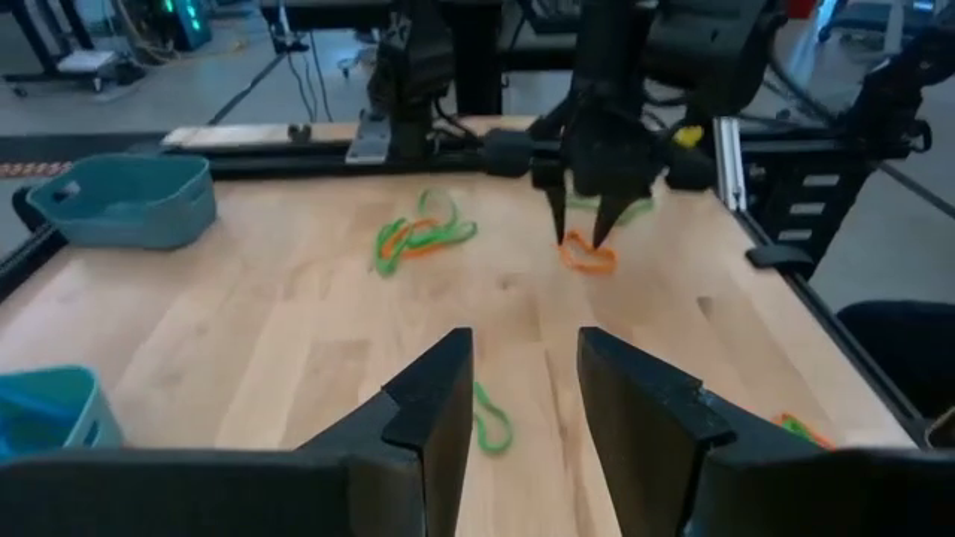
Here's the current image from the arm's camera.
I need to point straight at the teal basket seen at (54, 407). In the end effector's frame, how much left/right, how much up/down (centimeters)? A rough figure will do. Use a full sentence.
The sideways and vertical offset from the gripper's axis to the teal basket seen at (54, 407) is 28 centimeters left and 13 centimeters down.
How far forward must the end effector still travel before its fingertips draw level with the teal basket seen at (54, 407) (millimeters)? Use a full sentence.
In the pointing direction, the distance still to close between the jaws and the teal basket seen at (54, 407) is 161 millimeters.
